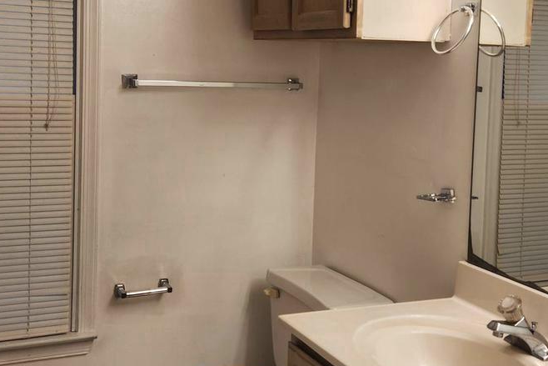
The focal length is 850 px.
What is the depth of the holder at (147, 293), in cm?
289.8
